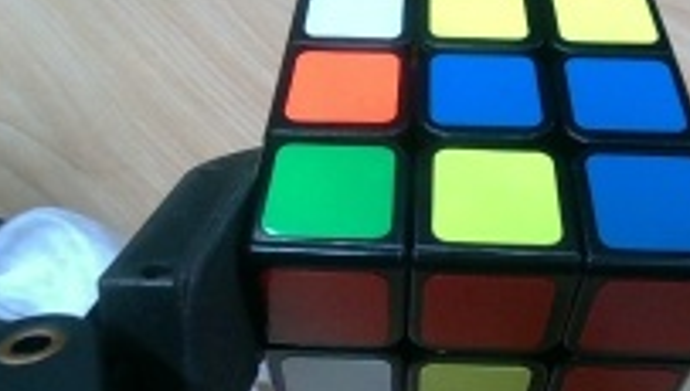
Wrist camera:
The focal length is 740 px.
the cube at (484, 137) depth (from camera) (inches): 3
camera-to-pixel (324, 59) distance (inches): 4
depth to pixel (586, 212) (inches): 3
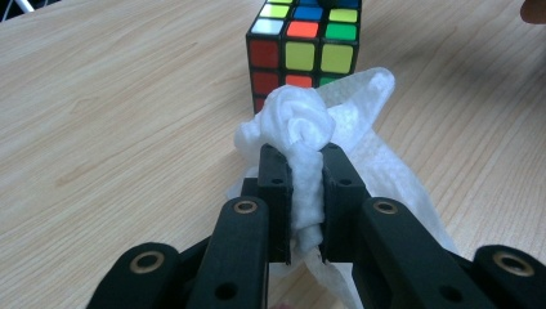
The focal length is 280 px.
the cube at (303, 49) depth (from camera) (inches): 6
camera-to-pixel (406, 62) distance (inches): 8
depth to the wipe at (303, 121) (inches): 4
